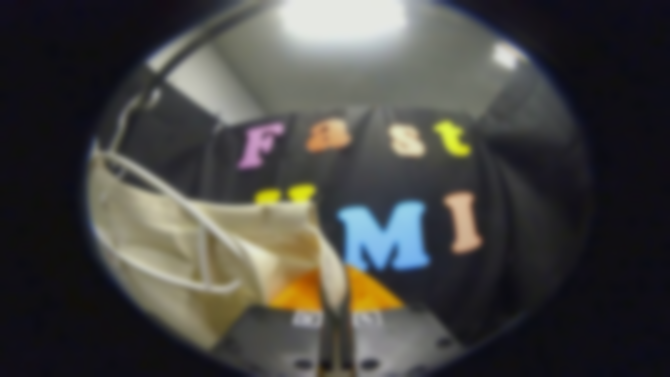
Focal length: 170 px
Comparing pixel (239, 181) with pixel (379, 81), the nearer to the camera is pixel (239, 181).
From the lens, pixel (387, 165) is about 71.0 cm away.
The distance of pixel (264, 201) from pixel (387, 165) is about 59.3 cm.
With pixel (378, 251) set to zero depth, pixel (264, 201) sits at 15.0 cm.
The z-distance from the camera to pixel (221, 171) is 81.8 cm.
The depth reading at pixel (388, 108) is 87.1 cm.
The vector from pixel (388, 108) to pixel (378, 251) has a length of 89.9 cm.
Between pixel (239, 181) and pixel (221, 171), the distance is 17.9 cm.
